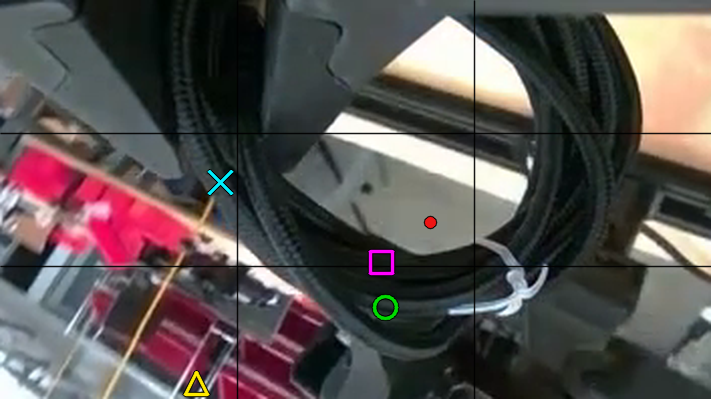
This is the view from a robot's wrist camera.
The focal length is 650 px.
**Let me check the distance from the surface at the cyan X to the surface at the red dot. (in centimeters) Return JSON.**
{"result_cm": 313.3}

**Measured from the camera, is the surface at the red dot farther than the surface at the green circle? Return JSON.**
{"result": true}

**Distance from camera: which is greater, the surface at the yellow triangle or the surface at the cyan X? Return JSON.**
{"result": "surface at the yellow triangle"}

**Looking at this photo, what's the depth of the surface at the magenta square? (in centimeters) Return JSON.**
{"result_cm": 11.0}

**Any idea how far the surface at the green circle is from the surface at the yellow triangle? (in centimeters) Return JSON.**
{"result_cm": 408.1}

